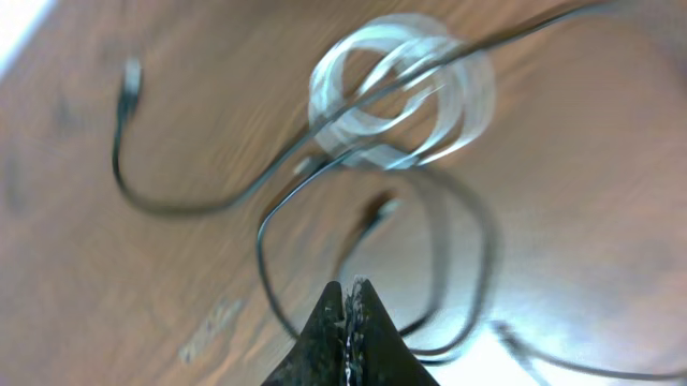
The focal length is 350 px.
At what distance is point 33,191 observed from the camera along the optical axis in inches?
12.82

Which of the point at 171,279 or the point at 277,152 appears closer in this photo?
the point at 277,152

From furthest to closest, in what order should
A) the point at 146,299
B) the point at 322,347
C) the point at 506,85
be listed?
the point at 146,299 → the point at 506,85 → the point at 322,347

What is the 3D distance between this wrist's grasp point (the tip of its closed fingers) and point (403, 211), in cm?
20.1

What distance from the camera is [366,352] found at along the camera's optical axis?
6.6cm

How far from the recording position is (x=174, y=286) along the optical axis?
318 millimetres

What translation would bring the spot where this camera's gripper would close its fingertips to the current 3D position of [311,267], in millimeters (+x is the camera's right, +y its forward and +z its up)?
(-24, 206, -31)

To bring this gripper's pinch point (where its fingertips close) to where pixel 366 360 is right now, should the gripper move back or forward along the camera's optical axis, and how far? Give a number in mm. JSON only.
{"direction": "back", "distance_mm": 31}

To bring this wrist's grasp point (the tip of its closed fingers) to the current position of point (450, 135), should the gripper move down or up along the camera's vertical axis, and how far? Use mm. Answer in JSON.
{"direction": "up", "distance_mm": 79}

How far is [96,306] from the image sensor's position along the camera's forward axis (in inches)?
12.96

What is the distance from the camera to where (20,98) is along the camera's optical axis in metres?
0.318

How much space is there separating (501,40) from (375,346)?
0.902 ft

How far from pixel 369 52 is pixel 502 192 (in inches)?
6.10

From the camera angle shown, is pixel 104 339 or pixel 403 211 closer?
pixel 403 211

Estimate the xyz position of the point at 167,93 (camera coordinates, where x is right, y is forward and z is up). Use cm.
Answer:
(-15.0, 30.2, 8.5)

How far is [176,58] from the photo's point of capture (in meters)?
0.298

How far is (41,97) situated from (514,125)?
414 mm

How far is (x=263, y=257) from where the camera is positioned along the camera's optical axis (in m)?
0.305

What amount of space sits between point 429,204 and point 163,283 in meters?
0.249

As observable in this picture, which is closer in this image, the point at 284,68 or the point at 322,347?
the point at 322,347

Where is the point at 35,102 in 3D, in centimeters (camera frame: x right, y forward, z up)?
(-27.9, 31.7, 8.2)

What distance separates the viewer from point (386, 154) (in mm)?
285

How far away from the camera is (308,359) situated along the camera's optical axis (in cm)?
6.4

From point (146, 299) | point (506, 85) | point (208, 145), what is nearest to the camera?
point (506, 85)

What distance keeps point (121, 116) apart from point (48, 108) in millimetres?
73

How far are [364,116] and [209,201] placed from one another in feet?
0.502

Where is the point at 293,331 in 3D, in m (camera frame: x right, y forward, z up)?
(-0.041, 0.309, -0.125)
